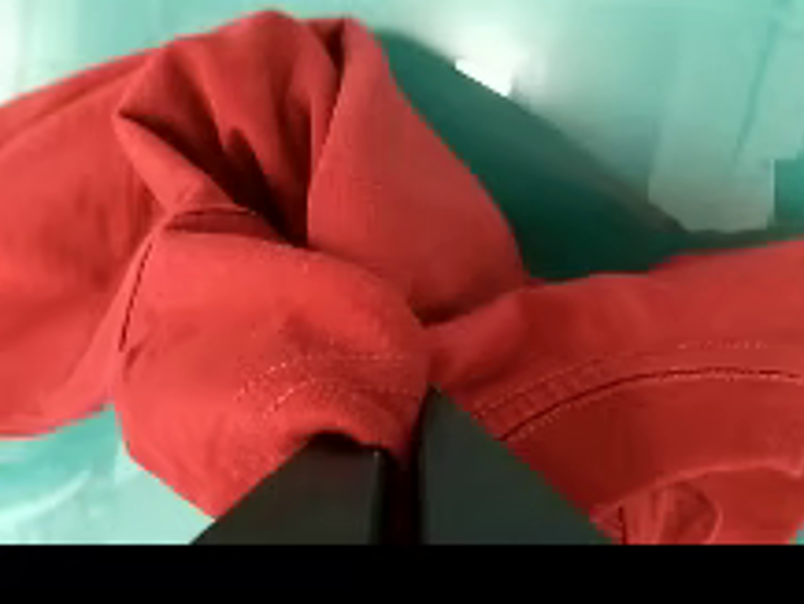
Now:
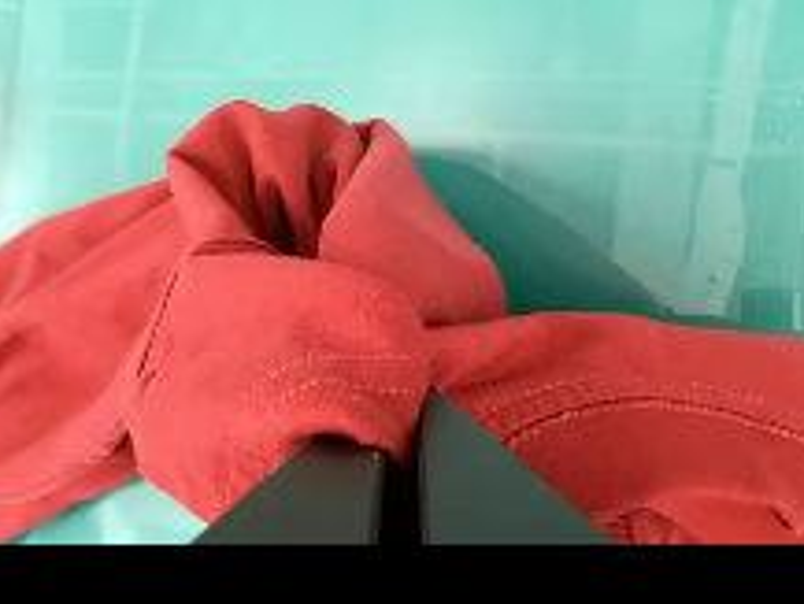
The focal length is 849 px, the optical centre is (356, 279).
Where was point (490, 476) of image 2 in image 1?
on the gripper
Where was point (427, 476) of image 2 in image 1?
on the gripper
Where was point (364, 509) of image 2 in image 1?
on the gripper
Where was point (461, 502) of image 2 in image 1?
on the gripper
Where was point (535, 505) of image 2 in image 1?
on the gripper
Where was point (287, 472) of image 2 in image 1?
on the gripper
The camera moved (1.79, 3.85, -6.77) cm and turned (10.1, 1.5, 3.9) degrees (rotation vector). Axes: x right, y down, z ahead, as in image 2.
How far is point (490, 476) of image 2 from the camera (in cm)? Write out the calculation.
Match in image 1: it moves with the camera, so can't triangulate
Estimated depth: about 12.0 cm
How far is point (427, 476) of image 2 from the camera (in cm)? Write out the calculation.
Match in image 1: it moves with the camera, so can't triangulate
Estimated depth: about 12.3 cm
